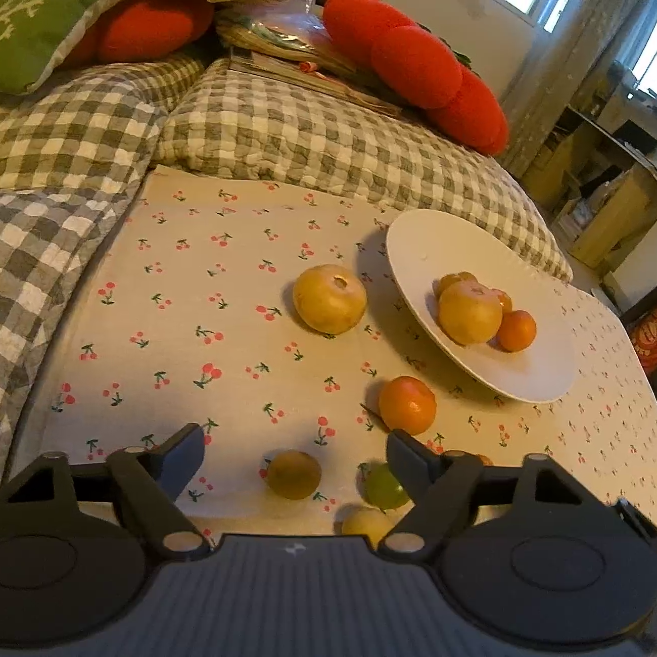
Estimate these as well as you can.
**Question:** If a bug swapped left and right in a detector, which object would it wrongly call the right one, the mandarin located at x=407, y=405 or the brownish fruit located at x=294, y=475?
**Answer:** the brownish fruit

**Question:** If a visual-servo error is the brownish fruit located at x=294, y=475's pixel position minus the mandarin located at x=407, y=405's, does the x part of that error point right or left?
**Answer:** left

